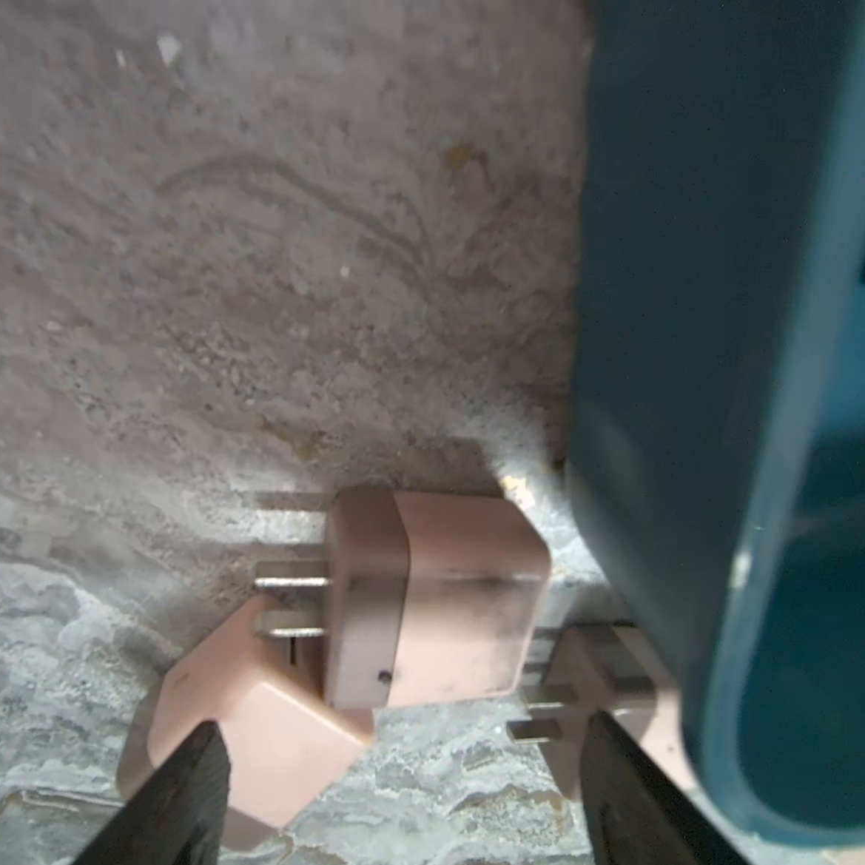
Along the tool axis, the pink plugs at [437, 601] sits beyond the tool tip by 1.3 centimetres.
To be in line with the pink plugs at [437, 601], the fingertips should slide 0.6 centimetres right.
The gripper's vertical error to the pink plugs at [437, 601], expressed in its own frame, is 1.9 centimetres up.
